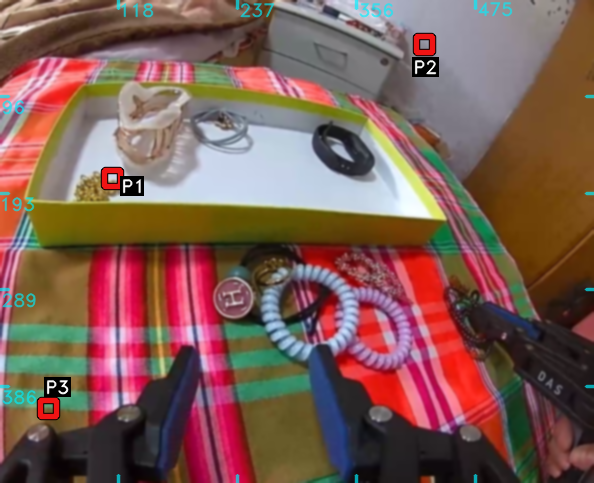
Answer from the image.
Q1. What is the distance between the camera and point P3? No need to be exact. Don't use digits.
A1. eight centimetres

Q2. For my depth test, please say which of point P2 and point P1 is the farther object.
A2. point P2

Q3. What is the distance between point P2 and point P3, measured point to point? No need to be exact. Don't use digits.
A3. one hundred fifty centimetres

